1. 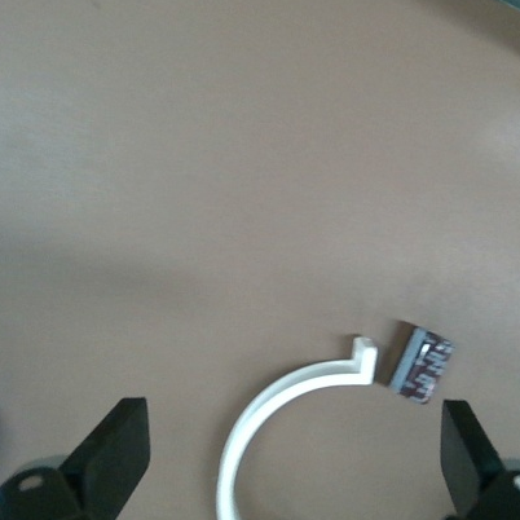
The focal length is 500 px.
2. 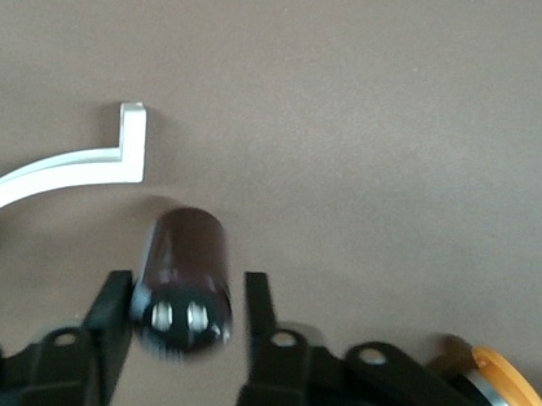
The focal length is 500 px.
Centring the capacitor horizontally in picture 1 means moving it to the left.
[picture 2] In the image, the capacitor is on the left.
